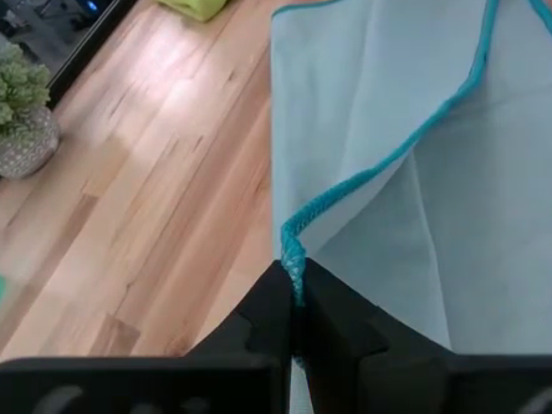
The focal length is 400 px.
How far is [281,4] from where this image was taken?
0.411 m

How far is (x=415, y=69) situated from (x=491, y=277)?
0.146 m

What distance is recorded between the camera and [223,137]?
0.337 metres

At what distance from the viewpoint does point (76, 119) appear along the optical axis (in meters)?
0.483

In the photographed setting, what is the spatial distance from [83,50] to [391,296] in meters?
0.557

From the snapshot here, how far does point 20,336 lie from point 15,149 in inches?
7.82

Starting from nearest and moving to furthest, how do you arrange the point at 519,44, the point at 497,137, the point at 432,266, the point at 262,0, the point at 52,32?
the point at 432,266
the point at 497,137
the point at 519,44
the point at 262,0
the point at 52,32

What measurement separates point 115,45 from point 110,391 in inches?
24.26

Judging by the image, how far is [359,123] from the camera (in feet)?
0.849

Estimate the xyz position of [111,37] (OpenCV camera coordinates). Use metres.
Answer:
(-0.244, -0.250, 0.579)

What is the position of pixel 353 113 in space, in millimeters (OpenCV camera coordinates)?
(50, -61, 267)

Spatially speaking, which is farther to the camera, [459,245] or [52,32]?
[52,32]

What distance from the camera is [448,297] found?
0.630ft

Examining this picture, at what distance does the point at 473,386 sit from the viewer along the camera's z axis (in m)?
0.036

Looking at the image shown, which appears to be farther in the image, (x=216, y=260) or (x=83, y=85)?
(x=83, y=85)

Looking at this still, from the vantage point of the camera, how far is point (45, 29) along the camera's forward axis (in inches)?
118.03

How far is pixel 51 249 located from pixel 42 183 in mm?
113

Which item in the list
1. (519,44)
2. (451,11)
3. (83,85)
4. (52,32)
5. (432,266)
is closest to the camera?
(432,266)

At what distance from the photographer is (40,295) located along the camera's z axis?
329 millimetres

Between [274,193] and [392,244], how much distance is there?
85mm

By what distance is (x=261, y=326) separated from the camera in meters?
0.067

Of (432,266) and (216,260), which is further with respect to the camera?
(216,260)

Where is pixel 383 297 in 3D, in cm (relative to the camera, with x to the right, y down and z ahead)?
(5.2, 4.4, 20.0)
